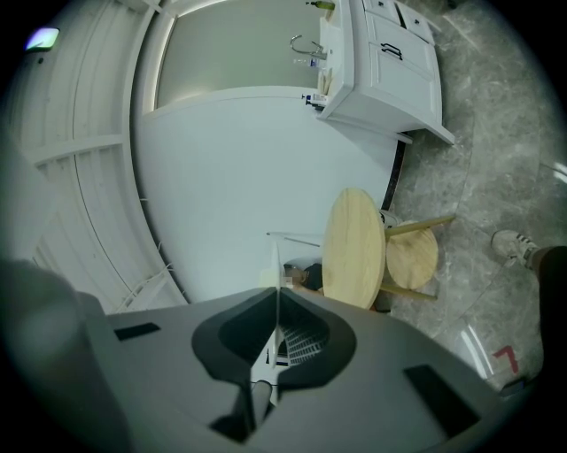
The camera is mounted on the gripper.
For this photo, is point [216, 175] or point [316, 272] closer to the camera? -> Point [216, 175].
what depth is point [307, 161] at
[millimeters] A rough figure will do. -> 950 mm.
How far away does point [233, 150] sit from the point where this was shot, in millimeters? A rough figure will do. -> 941 mm.
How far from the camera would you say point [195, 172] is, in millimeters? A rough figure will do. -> 1029 mm.
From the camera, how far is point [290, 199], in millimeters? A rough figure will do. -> 1100 mm.
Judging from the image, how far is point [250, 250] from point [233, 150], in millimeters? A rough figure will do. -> 969 mm.
